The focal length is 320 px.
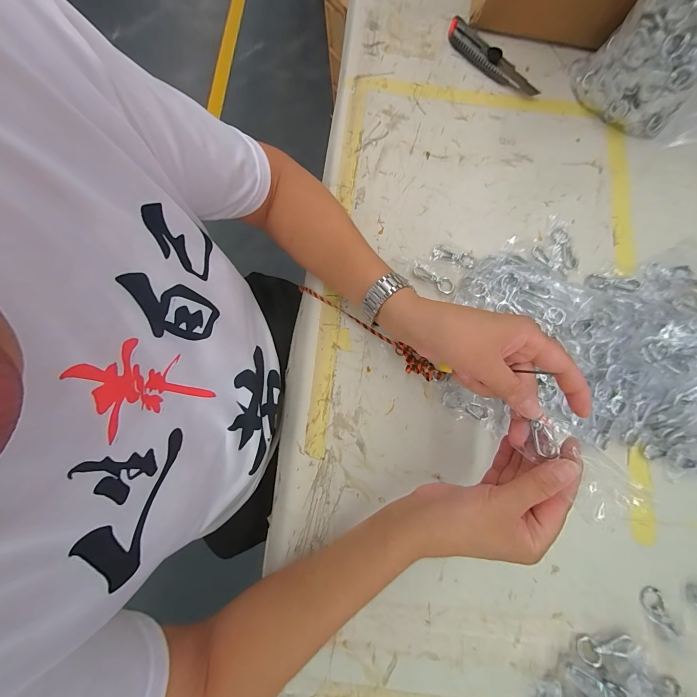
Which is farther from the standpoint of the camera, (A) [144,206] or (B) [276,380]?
(B) [276,380]

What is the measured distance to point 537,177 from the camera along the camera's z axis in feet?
1.46

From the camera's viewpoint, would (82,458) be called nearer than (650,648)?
Yes

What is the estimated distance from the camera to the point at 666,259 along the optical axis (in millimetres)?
422

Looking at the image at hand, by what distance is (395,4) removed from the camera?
49.7 cm

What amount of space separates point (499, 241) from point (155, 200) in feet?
1.28

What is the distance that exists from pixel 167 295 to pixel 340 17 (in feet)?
4.03

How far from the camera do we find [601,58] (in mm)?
429

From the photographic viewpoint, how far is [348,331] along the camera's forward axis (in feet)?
1.29

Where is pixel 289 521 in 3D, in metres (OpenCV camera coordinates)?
(-0.066, 0.194, 0.355)

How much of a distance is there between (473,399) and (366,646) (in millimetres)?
291

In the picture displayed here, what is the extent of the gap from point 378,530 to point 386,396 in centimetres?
14.7

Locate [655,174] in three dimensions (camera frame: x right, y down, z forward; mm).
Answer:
(444, -251, 456)

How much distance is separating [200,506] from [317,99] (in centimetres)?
179.8

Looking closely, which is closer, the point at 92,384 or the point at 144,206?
the point at 92,384

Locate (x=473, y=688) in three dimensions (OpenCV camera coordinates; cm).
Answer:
(13.0, 35.4, 32.8)

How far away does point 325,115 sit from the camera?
5.003 ft

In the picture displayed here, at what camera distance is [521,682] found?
12.93 inches

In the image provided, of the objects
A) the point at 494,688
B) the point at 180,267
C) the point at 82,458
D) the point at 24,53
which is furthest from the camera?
the point at 494,688

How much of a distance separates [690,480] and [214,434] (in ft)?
1.74

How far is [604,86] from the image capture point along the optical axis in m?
0.43

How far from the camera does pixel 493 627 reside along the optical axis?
0.34 metres

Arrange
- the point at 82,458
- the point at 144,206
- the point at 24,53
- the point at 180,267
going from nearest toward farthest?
the point at 24,53 → the point at 82,458 → the point at 144,206 → the point at 180,267
